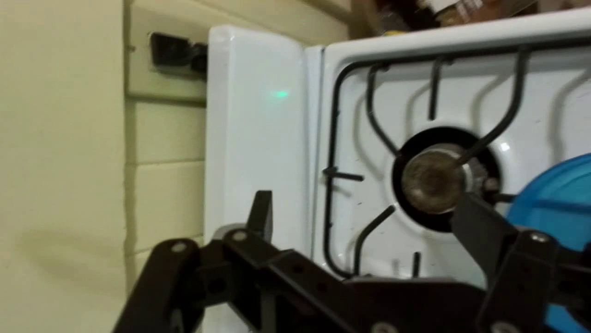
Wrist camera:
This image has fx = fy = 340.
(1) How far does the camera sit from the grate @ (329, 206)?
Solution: I'd say 392 millimetres.
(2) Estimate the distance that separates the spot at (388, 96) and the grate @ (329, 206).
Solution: 137 millimetres or so.
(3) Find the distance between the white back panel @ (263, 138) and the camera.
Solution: Maybe 348 millimetres.
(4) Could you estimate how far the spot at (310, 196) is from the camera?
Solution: 398 millimetres from the camera.
